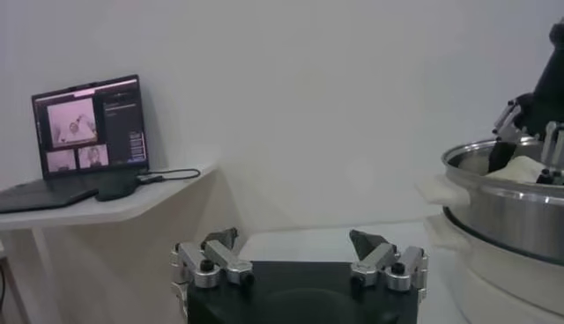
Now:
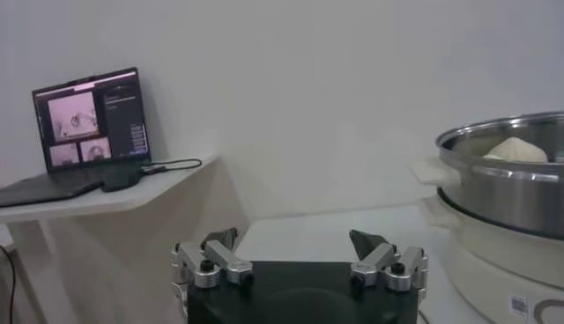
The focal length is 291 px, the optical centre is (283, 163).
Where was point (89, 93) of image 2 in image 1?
[89, 100]
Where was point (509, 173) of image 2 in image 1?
[520, 194]
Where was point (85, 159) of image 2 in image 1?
[82, 166]
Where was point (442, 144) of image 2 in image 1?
[449, 161]
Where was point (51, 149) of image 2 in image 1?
[48, 155]
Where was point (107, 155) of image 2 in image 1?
[105, 162]
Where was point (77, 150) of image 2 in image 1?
[74, 157]
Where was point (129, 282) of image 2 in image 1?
[121, 293]
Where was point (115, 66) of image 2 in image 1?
[117, 73]
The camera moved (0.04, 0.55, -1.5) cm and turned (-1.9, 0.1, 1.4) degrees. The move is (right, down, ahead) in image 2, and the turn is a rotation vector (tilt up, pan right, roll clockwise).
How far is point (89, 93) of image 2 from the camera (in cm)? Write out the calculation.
In image 1: (89, 100)
Lens distortion: small
Without the rotation = (89, 100) rotated by (1.9, -0.1, -1.4) degrees = (85, 95)
Parallax in x = 85 - 89 = -4 px, too small to triangulate
Estimated depth: about 78.2 cm
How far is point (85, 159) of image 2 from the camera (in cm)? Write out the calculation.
In image 1: (82, 166)
Lens distortion: small
Without the rotation = (82, 166) rotated by (1.9, -0.1, -1.4) degrees = (81, 161)
Parallax in x = 81 - 85 = -4 px, too small to triangulate
Estimated depth: about 80.8 cm
